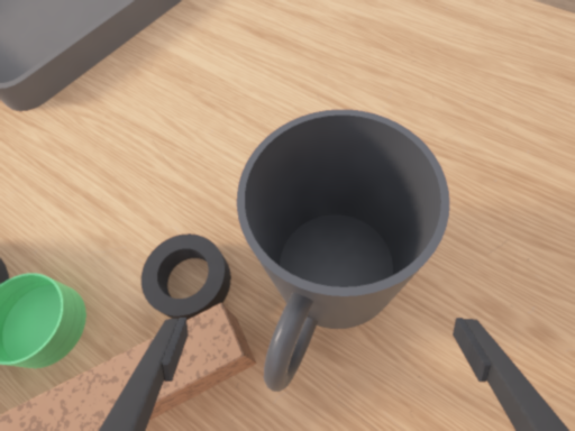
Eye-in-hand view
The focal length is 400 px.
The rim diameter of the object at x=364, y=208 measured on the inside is 8.2cm.
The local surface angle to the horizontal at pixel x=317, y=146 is 87 deg.
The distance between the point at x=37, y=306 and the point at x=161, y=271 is 8.6cm.
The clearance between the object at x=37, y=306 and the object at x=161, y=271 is 4.4cm.
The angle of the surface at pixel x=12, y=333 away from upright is 90 deg.
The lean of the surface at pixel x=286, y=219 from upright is 3 deg.
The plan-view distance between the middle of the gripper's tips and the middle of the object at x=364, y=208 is 5.9cm.
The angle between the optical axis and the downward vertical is 26 deg.
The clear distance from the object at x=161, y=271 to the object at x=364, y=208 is 2.8cm.
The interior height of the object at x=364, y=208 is 9.7cm.
